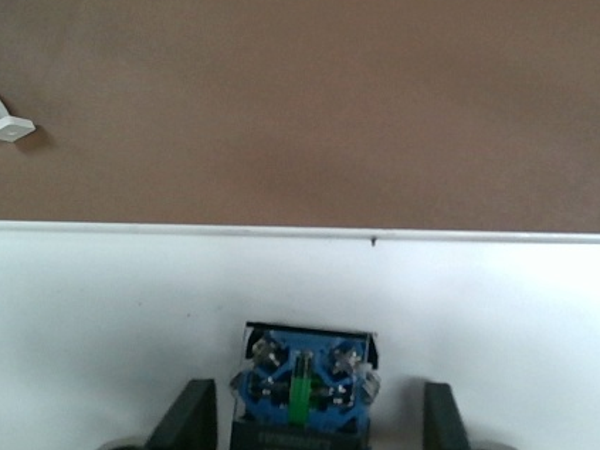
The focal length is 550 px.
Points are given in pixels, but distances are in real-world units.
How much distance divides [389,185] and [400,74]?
0.081m

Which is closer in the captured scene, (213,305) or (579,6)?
(213,305)

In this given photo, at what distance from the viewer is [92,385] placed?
191mm

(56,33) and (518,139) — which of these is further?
(56,33)

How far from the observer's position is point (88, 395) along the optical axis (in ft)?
0.629

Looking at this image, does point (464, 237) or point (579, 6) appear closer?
point (464, 237)

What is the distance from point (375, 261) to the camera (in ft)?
0.550

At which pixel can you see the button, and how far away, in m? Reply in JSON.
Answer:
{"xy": [304, 412], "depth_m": 0.140}

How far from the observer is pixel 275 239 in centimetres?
17.6

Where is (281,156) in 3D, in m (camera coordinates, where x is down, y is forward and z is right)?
(-0.049, 0.400, -0.013)

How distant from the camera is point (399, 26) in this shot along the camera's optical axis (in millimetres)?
388

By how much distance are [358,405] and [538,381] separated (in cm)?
5.6

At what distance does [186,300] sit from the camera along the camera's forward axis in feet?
0.599

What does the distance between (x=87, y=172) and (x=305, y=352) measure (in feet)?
1.111

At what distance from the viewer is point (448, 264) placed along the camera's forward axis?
6.40 inches

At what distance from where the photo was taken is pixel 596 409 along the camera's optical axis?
0.496 ft

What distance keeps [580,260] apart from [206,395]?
11.3 centimetres

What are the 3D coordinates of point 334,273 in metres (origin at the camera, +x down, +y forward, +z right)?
(0.015, 0.170, 0.011)
